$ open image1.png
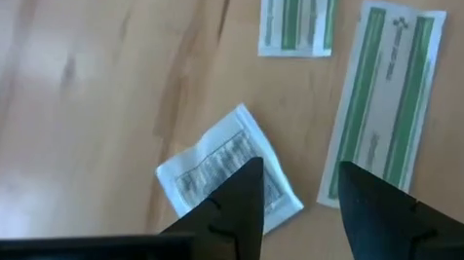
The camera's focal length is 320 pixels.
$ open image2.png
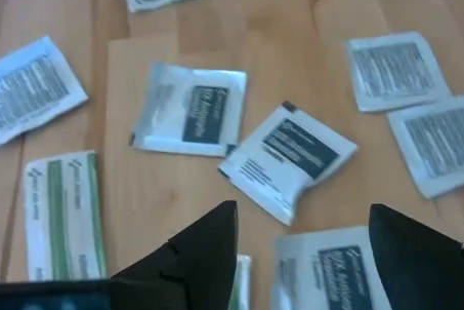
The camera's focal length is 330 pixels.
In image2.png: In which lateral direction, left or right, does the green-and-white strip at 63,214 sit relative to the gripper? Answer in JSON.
{"estimate": "left"}

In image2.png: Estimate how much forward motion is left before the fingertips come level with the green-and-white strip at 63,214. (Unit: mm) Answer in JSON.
{"estimate_mm": 47}

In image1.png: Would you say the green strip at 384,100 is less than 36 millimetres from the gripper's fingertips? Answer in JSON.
{"estimate": false}

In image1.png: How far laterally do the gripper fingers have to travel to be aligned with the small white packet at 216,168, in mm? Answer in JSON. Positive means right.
{"right_mm": -38}

